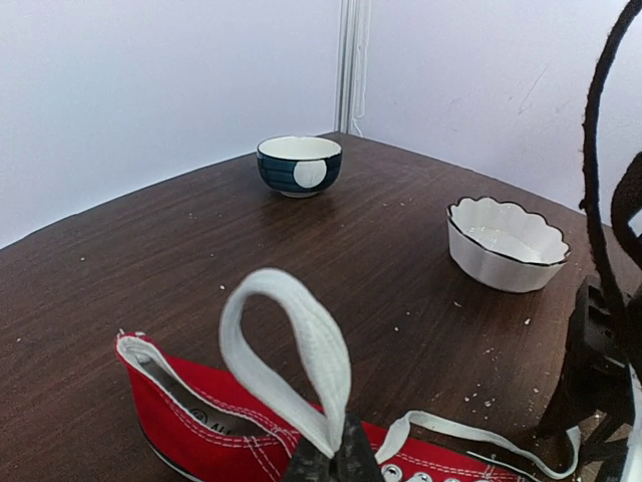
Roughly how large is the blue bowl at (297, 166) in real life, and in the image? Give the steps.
Real span ≈ 10.2 cm
Edge pixels: (259, 166), (340, 166)
Span in pixels = 340 - 259 = 81 px
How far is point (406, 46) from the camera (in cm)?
63.6
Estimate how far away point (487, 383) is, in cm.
21.0
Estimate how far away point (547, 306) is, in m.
0.278
